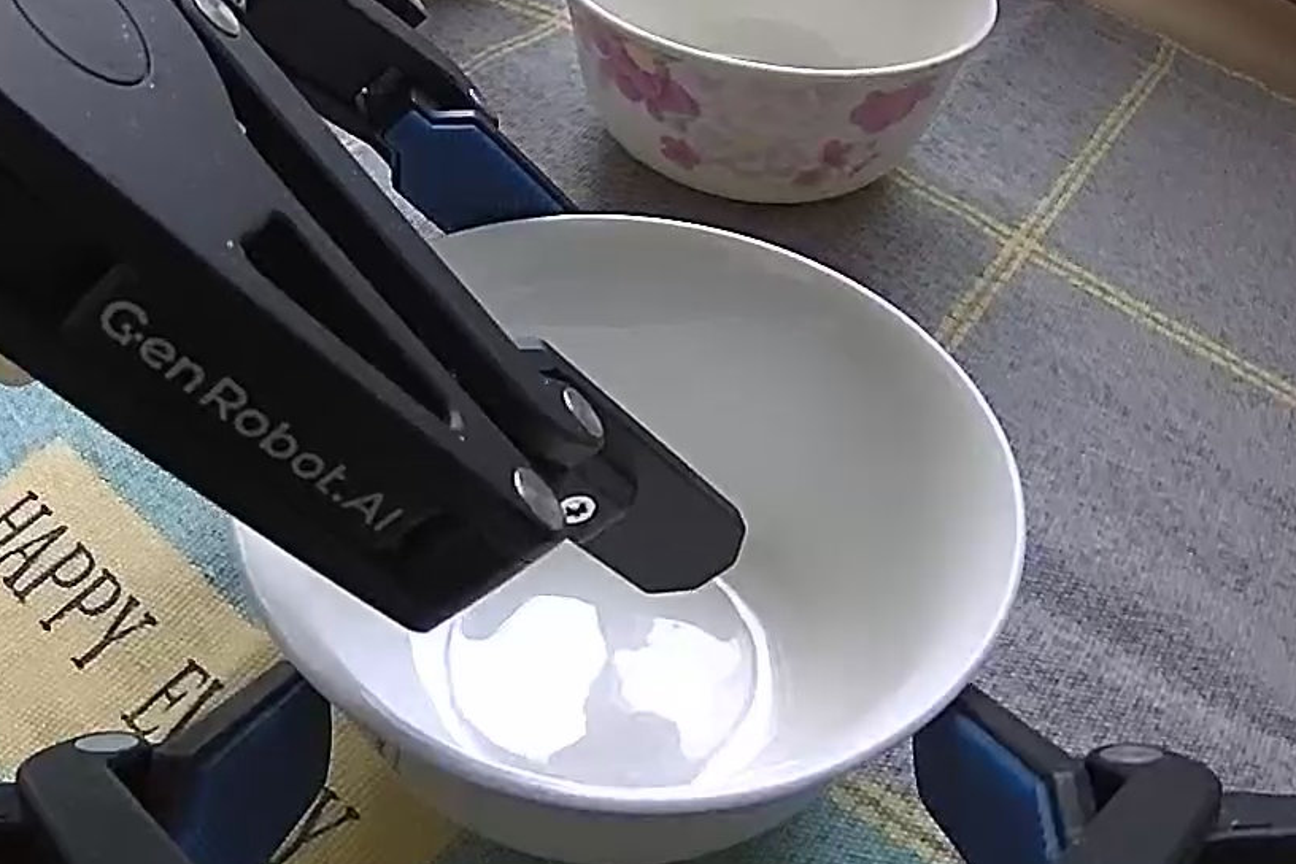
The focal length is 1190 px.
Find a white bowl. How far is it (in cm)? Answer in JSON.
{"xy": [748, 80], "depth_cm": 24.1}
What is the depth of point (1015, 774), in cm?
10.9
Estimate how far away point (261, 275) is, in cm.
9.8
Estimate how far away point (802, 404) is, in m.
0.182
